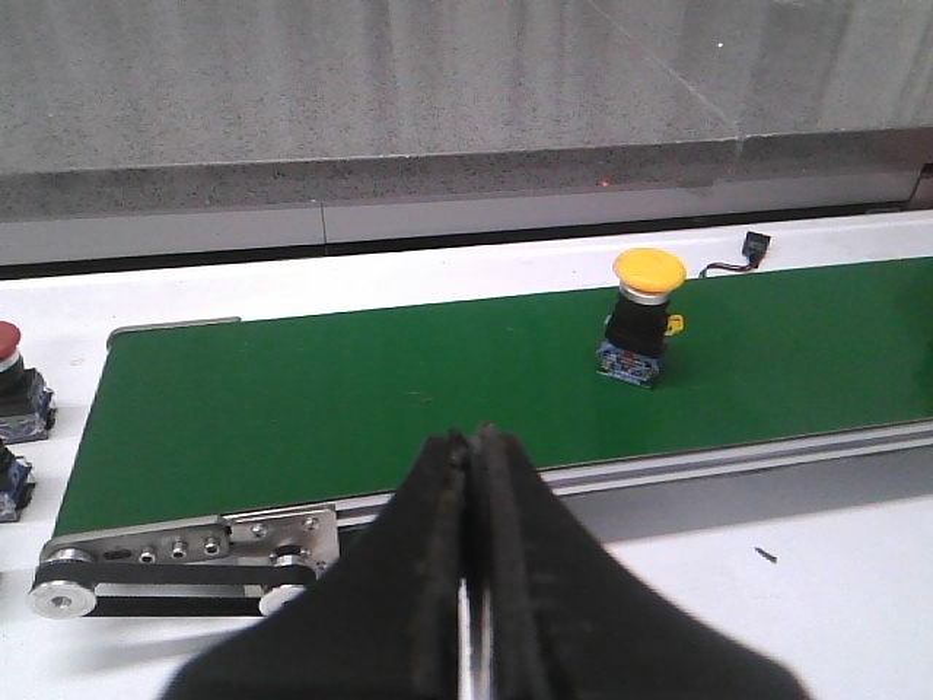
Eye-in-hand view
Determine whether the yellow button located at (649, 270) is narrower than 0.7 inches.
No.
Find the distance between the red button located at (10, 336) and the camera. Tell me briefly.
16.9 inches.
